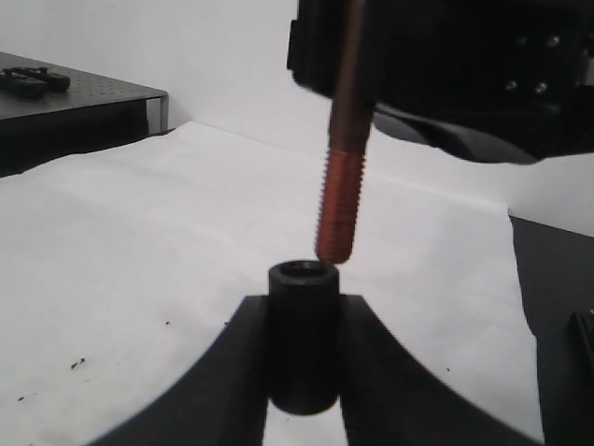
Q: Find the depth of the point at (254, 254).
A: 47.1 cm.
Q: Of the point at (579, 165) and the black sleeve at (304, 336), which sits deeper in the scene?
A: The point at (579, 165).
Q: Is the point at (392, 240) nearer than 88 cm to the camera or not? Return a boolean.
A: True
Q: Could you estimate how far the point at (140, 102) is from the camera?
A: 81.5 cm.
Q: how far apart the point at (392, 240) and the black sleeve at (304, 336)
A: 45.4 cm.
